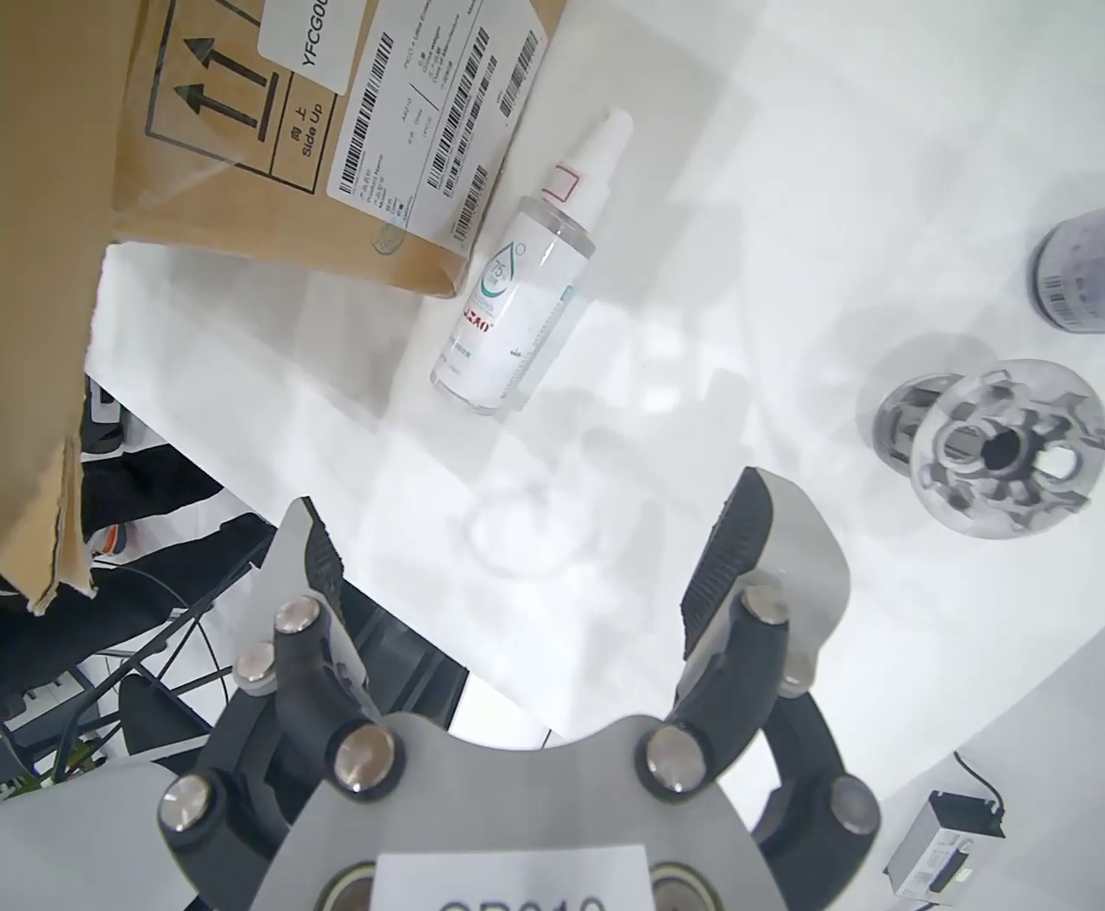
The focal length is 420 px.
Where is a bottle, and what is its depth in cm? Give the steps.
Pixel: (523, 289)
Endpoints: (466, 404), (616, 109)
Size in the image = √((616 - 466)² + (404 - 109)²) = 331 px
Physical size ≈ 14.9 cm
Depth = focal length × physical size / size in the image = 420 × 14.9 / 331 = 18.9 cm
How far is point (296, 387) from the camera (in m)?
0.29
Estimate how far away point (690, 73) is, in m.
0.18
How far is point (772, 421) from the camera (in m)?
0.20
